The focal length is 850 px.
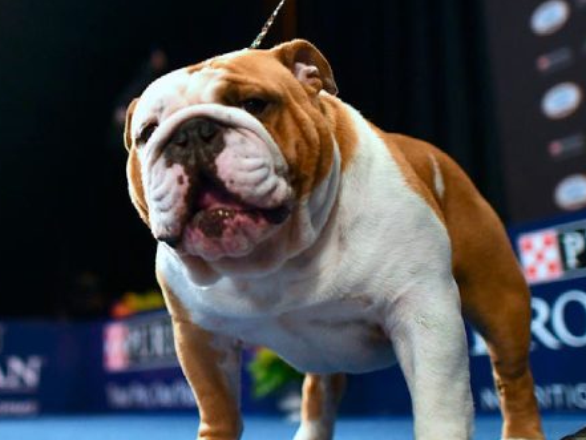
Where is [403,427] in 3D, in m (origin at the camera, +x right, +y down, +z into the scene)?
(0.45, 0.86, 3.66)

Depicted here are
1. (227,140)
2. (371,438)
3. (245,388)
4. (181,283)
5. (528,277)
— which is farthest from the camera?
(245,388)

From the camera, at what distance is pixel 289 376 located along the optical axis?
4.76 m

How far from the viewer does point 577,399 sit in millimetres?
3687

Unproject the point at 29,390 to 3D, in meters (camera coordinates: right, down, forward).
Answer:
(-2.21, 1.44, 6.95)

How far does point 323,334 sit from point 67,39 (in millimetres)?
7829

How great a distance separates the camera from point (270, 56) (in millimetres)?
1456

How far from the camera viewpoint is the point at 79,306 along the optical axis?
988 centimetres

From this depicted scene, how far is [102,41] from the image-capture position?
8.72 metres

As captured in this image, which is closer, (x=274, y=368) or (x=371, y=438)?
(x=371, y=438)

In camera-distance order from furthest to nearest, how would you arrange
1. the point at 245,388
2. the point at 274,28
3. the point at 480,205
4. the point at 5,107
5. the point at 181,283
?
the point at 5,107 → the point at 245,388 → the point at 274,28 → the point at 480,205 → the point at 181,283

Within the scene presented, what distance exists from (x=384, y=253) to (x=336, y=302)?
0.38ft

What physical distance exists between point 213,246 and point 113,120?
28.8 feet

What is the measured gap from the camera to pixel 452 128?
5.12 meters

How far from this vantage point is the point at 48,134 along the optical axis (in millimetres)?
10367

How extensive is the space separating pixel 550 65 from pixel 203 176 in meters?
3.85

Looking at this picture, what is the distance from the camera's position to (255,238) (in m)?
1.27

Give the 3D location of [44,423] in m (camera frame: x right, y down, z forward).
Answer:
(-1.61, 1.32, 5.36)

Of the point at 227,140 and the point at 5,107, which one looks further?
the point at 5,107

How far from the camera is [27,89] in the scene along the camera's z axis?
9.70 m

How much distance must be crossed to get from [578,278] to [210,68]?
2.66 metres

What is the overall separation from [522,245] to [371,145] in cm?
254
